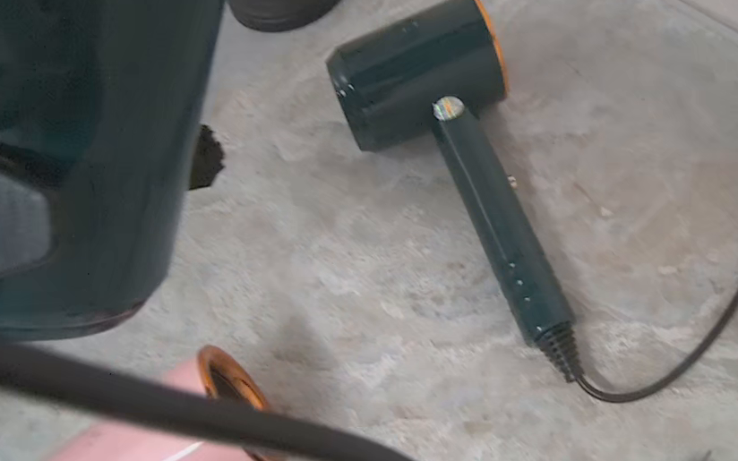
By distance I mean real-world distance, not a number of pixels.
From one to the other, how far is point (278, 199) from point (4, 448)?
226 mm

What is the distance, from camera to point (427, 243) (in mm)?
413

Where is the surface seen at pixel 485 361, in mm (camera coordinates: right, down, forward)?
(73, 75, 364)

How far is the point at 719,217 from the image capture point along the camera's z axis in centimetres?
36.2

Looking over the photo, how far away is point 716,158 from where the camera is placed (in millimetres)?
381

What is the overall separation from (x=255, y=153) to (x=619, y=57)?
29.1cm

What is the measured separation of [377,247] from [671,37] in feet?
0.90

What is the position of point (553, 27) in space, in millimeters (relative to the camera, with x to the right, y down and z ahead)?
(152, -154, 472)

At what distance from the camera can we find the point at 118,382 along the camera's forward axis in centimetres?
7.3

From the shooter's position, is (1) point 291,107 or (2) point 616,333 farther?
(1) point 291,107

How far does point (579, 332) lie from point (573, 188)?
98 mm

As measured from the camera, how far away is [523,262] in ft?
1.15

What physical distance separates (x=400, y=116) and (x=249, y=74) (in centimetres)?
18.1

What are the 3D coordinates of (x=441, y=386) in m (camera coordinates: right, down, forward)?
(0.046, 0.089, 0.365)

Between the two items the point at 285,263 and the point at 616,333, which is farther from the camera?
the point at 285,263

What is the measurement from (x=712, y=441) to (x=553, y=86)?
258 millimetres

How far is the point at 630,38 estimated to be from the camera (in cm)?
44.7

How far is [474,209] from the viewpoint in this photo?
378 millimetres

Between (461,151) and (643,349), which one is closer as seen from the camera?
(643,349)

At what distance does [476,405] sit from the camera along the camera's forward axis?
0.35 m

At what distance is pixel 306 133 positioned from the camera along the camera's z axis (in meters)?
0.49

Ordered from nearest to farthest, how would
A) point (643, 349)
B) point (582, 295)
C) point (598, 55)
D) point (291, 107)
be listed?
point (643, 349) → point (582, 295) → point (598, 55) → point (291, 107)

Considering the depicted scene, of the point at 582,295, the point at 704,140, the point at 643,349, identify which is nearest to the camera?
the point at 643,349
